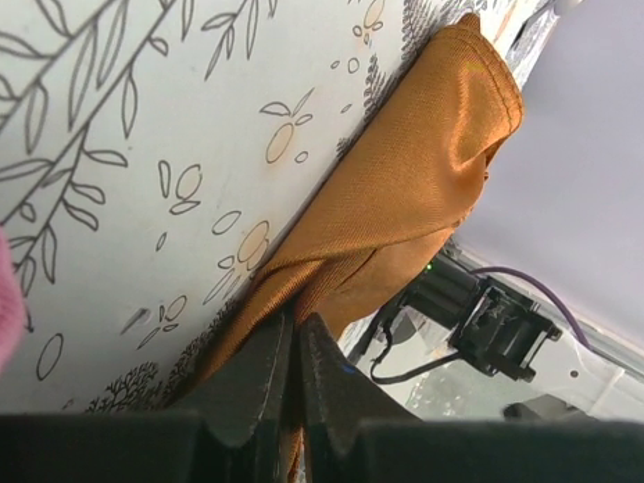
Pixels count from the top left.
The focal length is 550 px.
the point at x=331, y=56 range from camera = 10cm.
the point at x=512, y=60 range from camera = 39cm.
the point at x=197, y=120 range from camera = 7cm.
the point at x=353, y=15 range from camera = 10cm.
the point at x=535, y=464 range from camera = 3cm.
